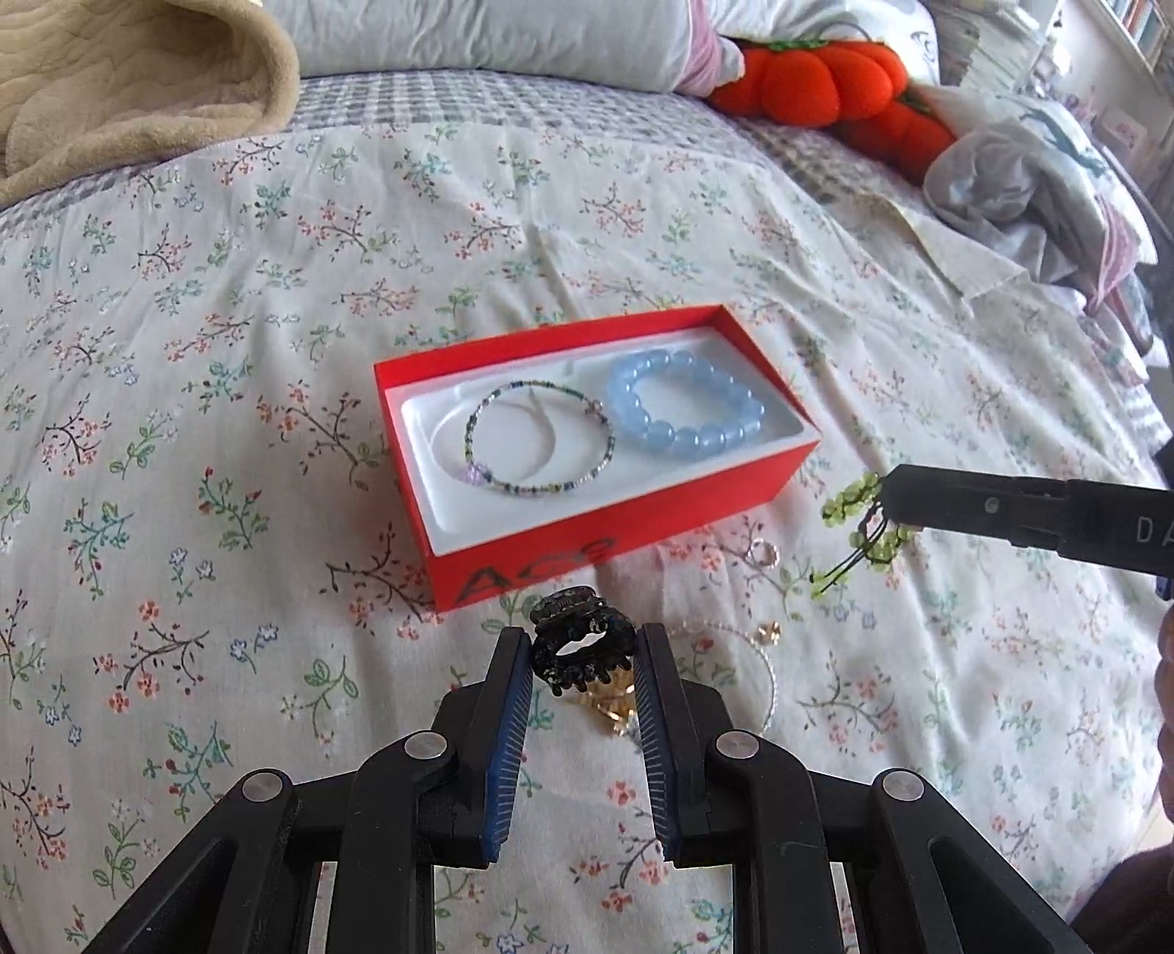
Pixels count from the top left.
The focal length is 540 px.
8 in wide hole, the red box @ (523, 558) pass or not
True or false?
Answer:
True.
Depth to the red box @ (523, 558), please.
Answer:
Around 7.9 in.
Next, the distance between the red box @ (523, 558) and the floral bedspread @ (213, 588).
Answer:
About 5.5 in apart.
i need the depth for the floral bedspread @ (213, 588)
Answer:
It's about 7.5 in away.
